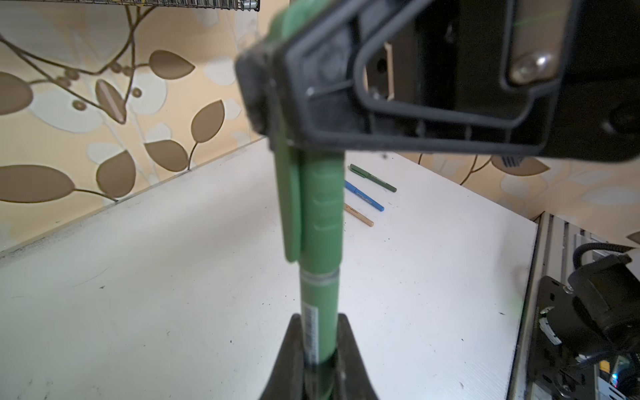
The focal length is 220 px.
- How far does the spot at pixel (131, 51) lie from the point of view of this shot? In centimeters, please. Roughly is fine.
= 41
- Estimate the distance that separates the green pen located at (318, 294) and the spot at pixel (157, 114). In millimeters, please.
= 581
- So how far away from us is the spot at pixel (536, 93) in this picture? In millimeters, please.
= 57
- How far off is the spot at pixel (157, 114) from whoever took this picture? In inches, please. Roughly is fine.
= 19
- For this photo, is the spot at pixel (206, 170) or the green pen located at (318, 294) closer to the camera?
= green pen located at (318, 294)
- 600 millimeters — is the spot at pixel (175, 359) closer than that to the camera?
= Yes
